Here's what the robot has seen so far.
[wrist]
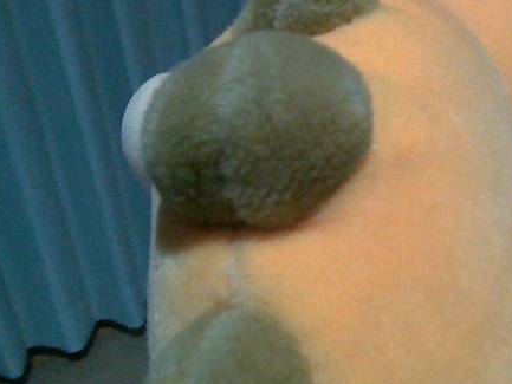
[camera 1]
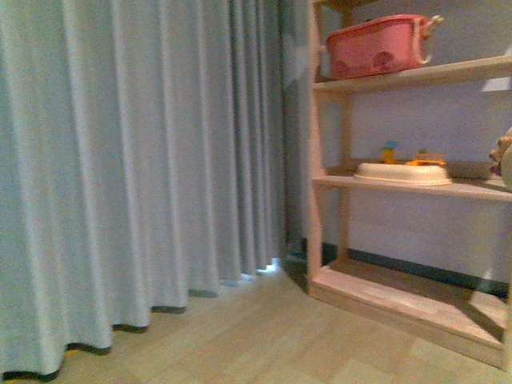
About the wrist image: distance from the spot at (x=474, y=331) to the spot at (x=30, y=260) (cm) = 112.7
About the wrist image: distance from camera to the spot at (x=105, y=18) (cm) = 105.5
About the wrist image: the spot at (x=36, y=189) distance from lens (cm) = 103.4
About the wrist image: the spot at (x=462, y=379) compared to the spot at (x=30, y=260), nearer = spot at (x=462, y=379)
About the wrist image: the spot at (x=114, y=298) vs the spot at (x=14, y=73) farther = spot at (x=114, y=298)
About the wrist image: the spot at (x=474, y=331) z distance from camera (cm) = 7.0
